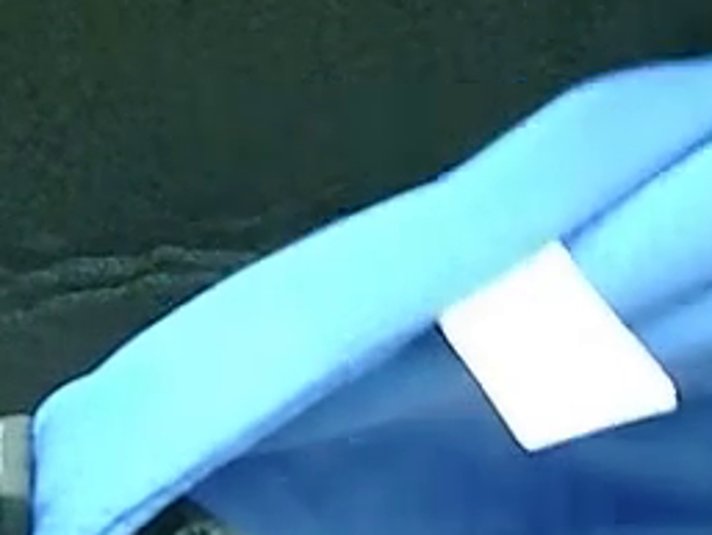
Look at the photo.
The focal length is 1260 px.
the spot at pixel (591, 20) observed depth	29.7cm.
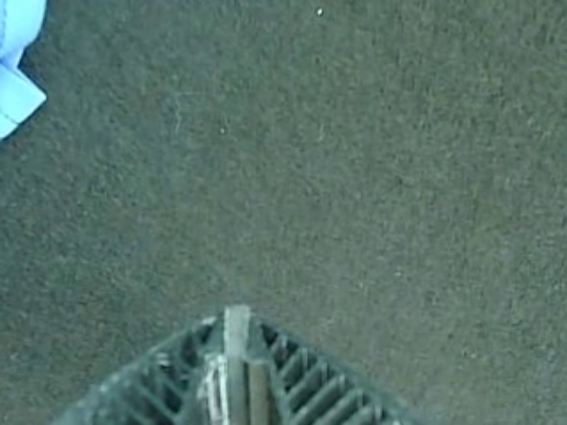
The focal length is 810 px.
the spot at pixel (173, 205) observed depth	23.5cm.
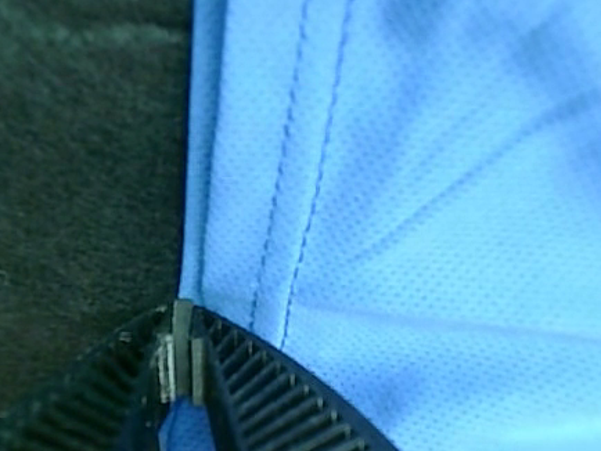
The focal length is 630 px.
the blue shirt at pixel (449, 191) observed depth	11.0cm.
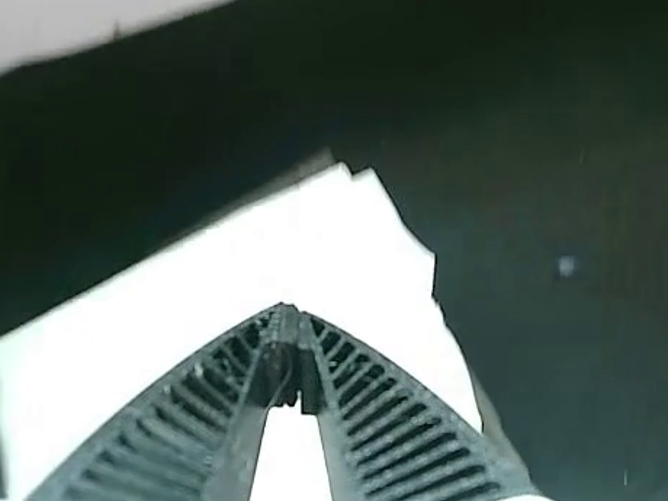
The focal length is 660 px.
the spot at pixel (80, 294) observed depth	29.3cm.
